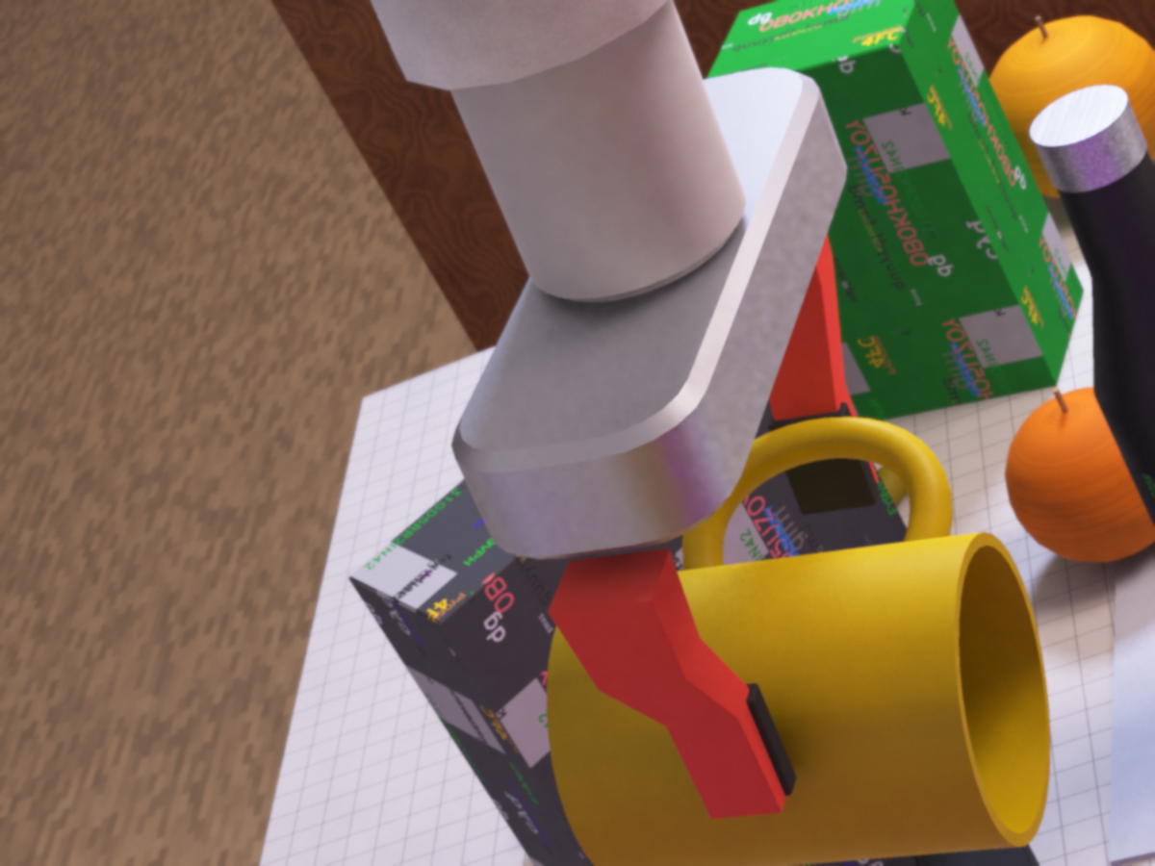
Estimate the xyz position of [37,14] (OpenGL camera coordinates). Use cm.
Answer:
(-87.4, 67.6, -465.7)

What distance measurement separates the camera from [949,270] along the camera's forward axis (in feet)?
3.789

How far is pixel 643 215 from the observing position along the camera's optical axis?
1.914ft

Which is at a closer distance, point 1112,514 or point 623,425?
point 623,425

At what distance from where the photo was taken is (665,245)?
1.928 ft

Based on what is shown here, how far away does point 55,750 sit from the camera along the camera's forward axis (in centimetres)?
274.3

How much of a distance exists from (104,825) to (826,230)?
2053 millimetres

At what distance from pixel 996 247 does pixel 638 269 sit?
57.8 centimetres

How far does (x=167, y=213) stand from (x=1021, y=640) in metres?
3.117

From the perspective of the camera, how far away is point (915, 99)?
1.108 meters

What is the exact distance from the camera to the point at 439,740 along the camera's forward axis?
3.863 feet

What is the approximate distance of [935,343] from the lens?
1.181m

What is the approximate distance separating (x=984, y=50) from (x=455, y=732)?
2.488 feet

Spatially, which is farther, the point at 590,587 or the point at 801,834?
the point at 801,834

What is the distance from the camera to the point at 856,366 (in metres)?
1.200

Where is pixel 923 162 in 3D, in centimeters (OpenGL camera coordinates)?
(13.5, 10.6, -112.5)
